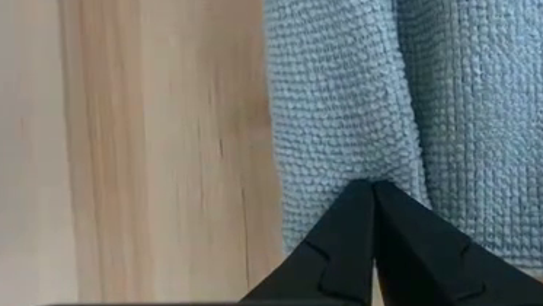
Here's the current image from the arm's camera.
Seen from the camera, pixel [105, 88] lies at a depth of 5.8 in.
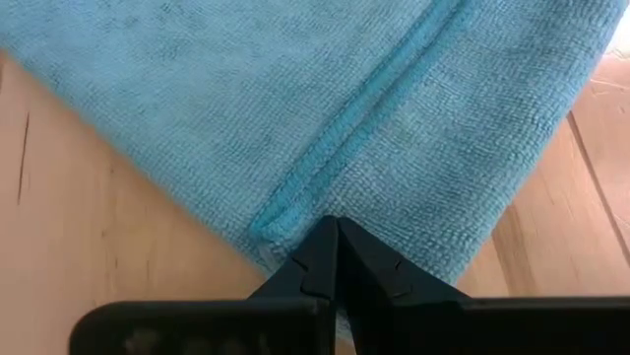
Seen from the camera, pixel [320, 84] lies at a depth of 4.6 in.
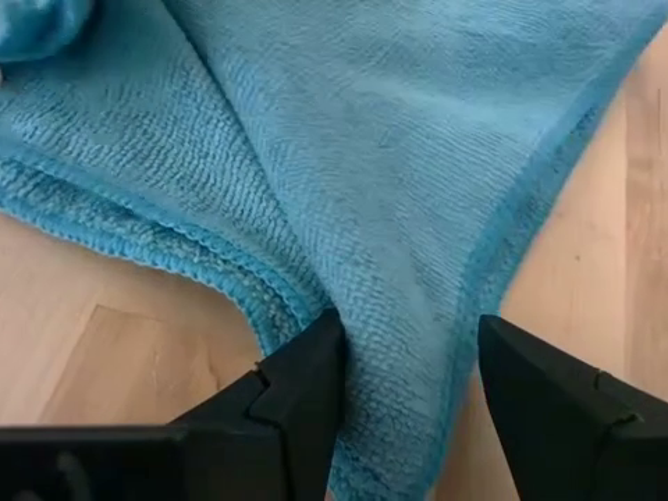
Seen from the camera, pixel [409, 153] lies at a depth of 4.6 in.
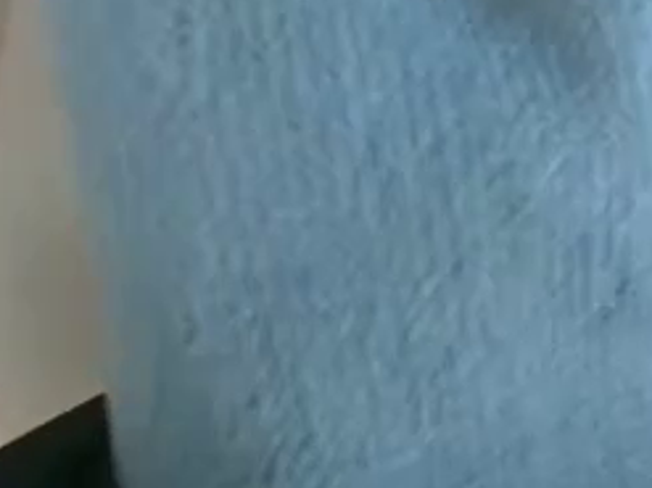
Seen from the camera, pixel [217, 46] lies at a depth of 3.3 in.
